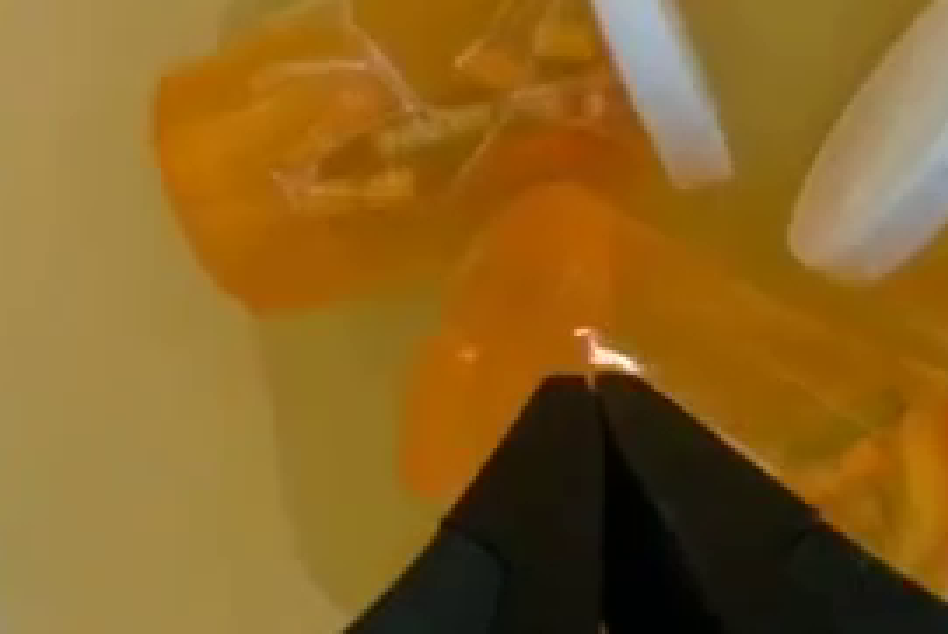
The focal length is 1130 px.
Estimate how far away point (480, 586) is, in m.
0.07
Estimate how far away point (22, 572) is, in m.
0.19
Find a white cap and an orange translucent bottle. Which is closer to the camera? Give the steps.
White cap: at (928, 131), depth ≈ 12.4 cm
Orange translucent bottle: at (477, 75), depth ≈ 14.8 cm
Depths: 12.4 < 14.8
Answer: white cap
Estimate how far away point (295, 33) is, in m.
0.16
